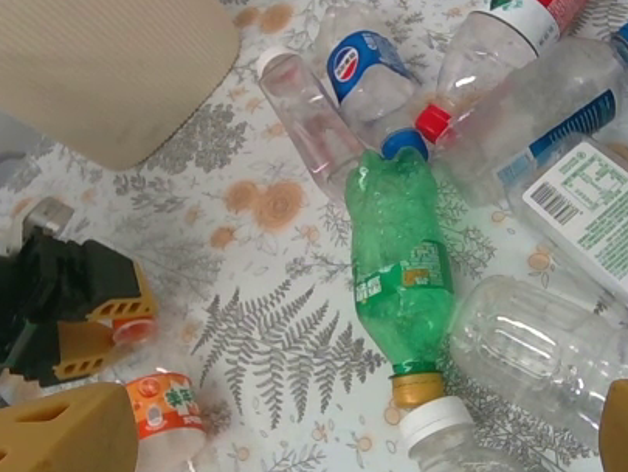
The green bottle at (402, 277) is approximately 5.9 cm in width.
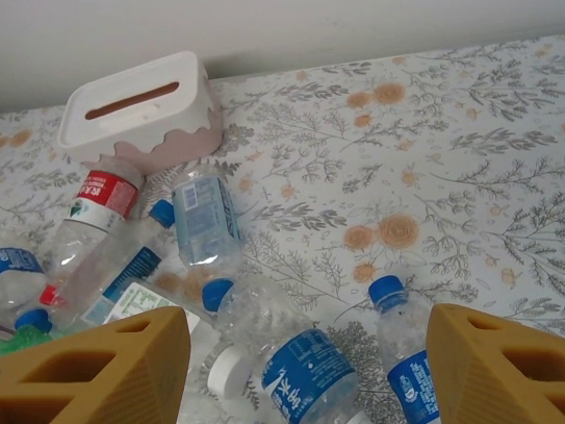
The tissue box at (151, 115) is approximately 19.8 cm in width.
